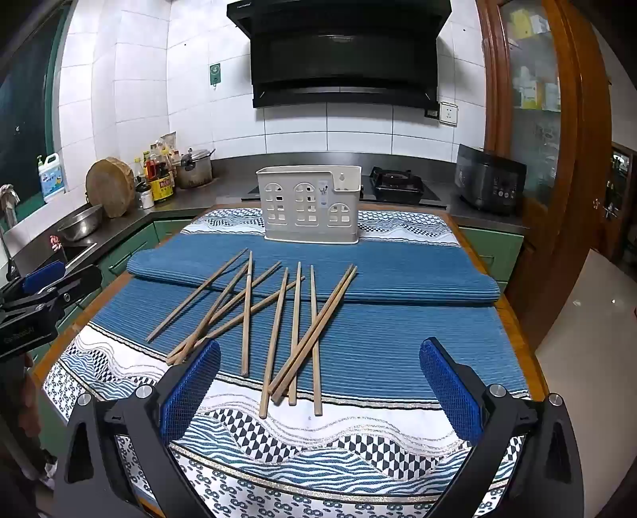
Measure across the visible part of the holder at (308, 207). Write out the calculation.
Actual size ≈ 18.7 cm
Edge pixels: (260, 204), (357, 204)
Apparent size = 357 - 260 = 97 px
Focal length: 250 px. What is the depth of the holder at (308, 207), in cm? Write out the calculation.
Distance from the camera = focal length * actual size / apparent size = 250 * 18.7 / 97 = 48.2 cm
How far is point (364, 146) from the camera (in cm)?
111.1
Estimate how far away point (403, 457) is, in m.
0.16
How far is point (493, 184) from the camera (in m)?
0.68
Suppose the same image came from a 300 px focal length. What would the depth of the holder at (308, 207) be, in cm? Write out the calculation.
Distance from the camera = focal length * actual size / apparent size = 300 * 18.7 / 97 = 57.8 cm
